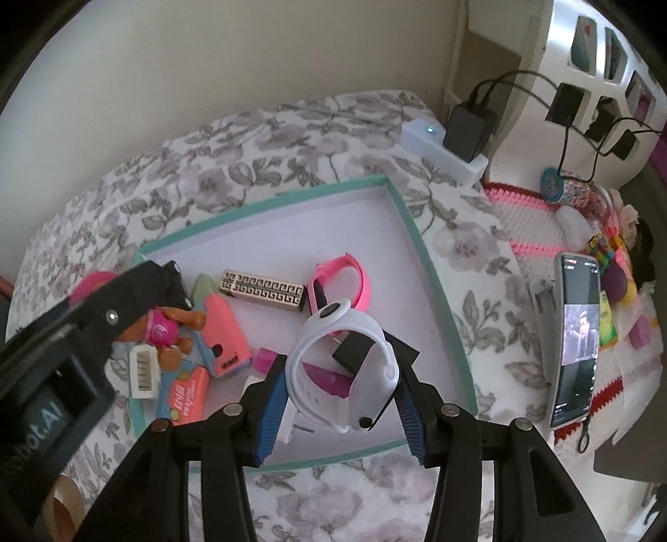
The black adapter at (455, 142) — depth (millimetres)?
Around 235 millimetres.
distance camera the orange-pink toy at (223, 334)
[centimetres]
Estimated at 19.4 centimetres.
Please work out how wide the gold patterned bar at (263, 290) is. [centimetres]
2.2 centimetres, roughly.
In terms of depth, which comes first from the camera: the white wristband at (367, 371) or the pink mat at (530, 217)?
The white wristband is in front.
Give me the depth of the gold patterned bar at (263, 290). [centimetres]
Looks like 21.2 centimetres.
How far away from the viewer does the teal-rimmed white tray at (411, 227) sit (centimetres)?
Around 22.0 centimetres.
